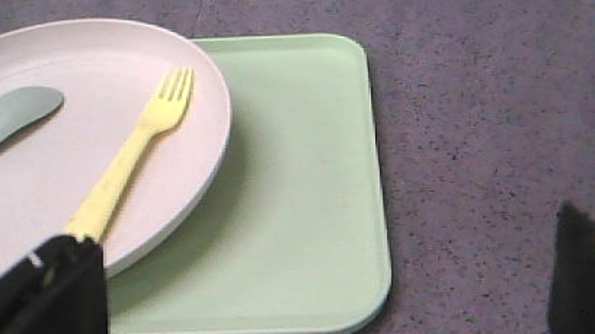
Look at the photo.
If a divider is placed between the grey-green spoon @ (19,108) and the pale yellow fork @ (165,108), on which side of it in the image does the grey-green spoon @ (19,108) end up, left or right? left
Would a coin placed midway between the grey-green spoon @ (19,108) and the pale yellow fork @ (165,108) be on the left of the pale yellow fork @ (165,108) in the photo? yes
If someone blew on the plate @ (106,64) from the side facing away from the middle of the photo, which way would it drift in the image, left or right? right
